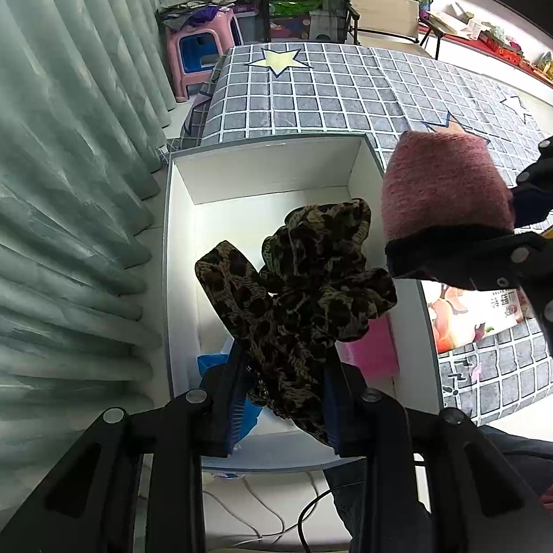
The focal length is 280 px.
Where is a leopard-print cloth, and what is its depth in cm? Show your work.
Pixel: (302, 281)
Opposite edges: (243, 356), (396, 294)
Span in pixels = √((396 - 243)² + (356 - 294)²) = 165 px
Actual span ≈ 6.2 cm
Distance = focal length × actual span / span in pixels = 280 × 6.2 / 165 = 10.5 cm
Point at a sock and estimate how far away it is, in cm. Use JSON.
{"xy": [443, 195], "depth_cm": 8.8}
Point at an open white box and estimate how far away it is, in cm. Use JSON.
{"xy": [271, 177], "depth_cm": 31.0}
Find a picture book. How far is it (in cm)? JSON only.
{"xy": [475, 313], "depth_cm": 22.5}
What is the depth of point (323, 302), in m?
0.094
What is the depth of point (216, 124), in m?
0.387
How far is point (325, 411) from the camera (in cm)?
8.5
